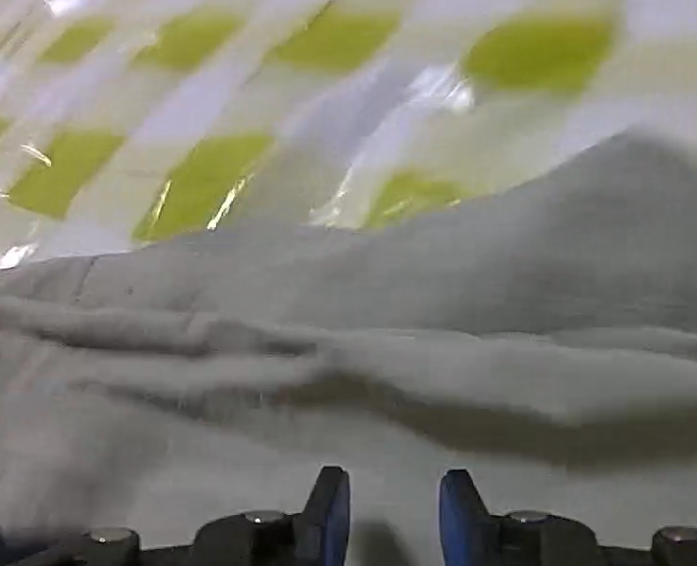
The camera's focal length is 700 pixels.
Input: From where the camera stands, is point column 28, row 286 or point column 618, row 351 closer?
[1] point column 28, row 286 [2] point column 618, row 351
Output: 2
Input: Point column 534, row 433 — depth?
[1] 0.073 metres [2] 0.105 metres [3] 0.151 metres
Output: 3
Input: Point column 468, row 135 or point column 234, row 360: which one is farther away from the camera?
[1] point column 234, row 360 [2] point column 468, row 135
Output: 2
Input: the camera and point column 127, row 10 less than 0.29 metres apart?
[1] No [2] Yes
Output: 1
Input: Guess how far point column 47, row 221 is from the lens.
[1] 0.158 metres [2] 0.036 metres [3] 0.075 metres [4] 0.333 metres
Output: 4
Input: Judging from the image, how far is point column 618, row 351 from point column 534, row 433?
[1] 0.027 metres [2] 0.053 metres [3] 0.014 metres
Output: 1
